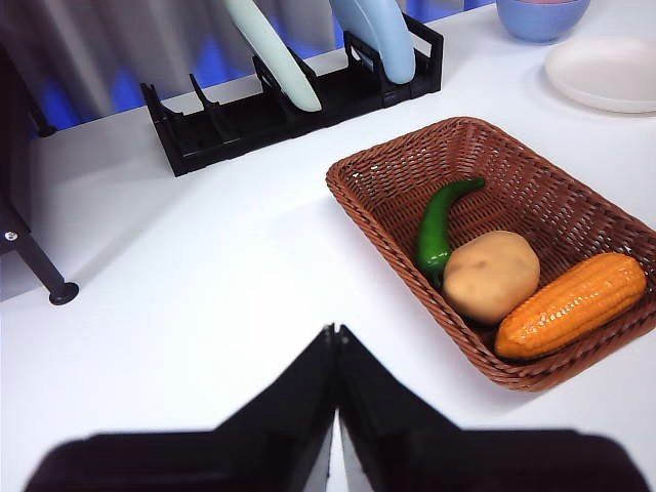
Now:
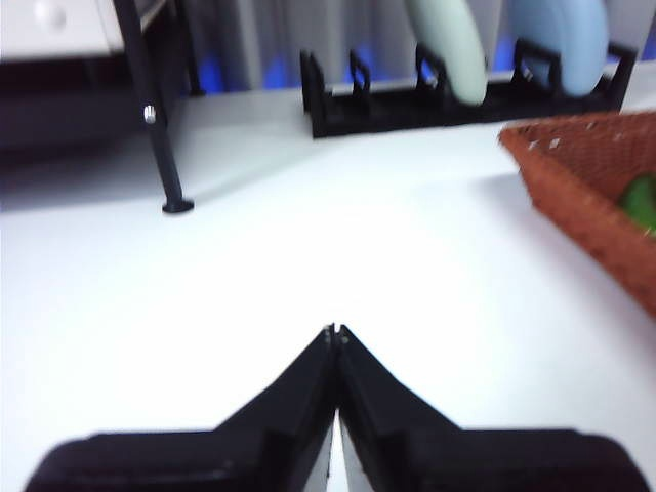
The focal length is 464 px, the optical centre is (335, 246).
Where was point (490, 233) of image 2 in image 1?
[335, 260]
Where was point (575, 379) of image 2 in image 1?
hidden
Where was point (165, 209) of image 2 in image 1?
[53, 302]
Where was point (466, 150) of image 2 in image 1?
[314, 163]
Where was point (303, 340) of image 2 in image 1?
[199, 408]
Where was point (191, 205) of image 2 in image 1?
[76, 291]
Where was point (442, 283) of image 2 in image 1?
[300, 322]
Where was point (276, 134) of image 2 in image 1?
[138, 176]
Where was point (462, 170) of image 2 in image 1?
[311, 190]
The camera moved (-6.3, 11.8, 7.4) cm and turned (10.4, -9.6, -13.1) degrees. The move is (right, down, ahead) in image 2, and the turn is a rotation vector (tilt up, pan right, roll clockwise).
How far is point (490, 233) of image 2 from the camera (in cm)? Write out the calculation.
Match in image 1: (335, 260)
Lens distortion: small
With the camera's turn undone = (335, 260) rotated by (-10.4, 9.6, 13.1) degrees = (401, 355)
Disparity in y = 355 - 233 = 122 px
Pixels from centre = 355 - 246 = 109 px
Depth = (focal length × move down - pixels from centre × move ahead) / disparity = (464 × 11.8 - 109 × 7.4) / 122 = (5475.2 - 806.6) / 122 = 4668.6 / 122 = 38.3 cm
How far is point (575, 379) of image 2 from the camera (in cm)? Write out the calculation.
Match in image 1: hidden, so can't triangulate
Estimated depth ≈ 26.1 cm
